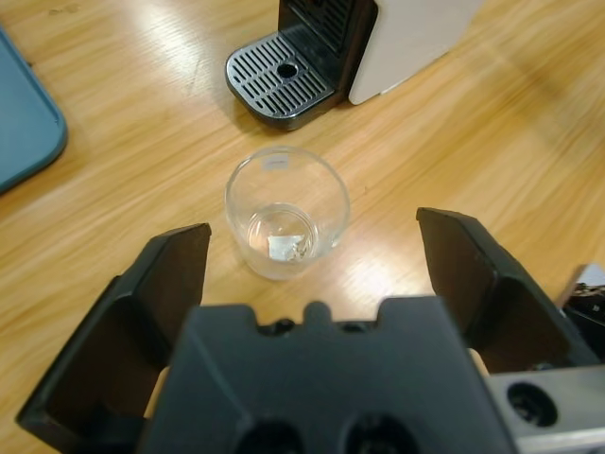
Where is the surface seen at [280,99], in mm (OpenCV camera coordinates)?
(-25, -126, 244)

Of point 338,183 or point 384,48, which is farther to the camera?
point 384,48

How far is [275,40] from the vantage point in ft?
0.847

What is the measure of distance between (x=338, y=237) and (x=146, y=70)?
25.1cm

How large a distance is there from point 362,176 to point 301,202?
0.067 m

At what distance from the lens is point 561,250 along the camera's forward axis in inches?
11.16

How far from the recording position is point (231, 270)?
8.77 inches

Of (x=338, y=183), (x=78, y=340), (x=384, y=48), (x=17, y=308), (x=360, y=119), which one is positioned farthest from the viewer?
(x=360, y=119)

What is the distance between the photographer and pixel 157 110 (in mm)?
250

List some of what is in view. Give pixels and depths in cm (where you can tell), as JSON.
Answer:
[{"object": "drip tray", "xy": [283, 78], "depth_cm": 25.0}, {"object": "glass", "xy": [286, 209]}]

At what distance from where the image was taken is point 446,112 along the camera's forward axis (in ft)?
1.007

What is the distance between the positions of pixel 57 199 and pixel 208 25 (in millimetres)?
222

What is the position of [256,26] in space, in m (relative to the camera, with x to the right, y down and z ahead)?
(-0.055, -0.230, 0.295)

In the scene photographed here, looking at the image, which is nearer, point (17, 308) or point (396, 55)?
point (17, 308)

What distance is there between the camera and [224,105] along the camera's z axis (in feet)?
0.862

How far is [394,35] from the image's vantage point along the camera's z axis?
22.2 cm

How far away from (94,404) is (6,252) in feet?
0.728

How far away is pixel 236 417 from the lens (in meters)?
0.041
